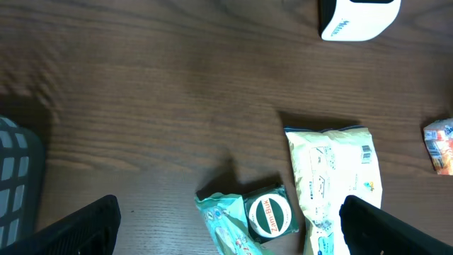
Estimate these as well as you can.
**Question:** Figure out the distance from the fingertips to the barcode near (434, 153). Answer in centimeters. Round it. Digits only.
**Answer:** 40

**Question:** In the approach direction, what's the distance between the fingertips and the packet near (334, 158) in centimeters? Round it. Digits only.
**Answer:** 16

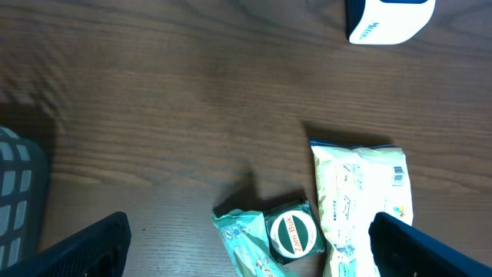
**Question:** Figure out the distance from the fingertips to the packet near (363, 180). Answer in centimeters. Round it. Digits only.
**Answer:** 22

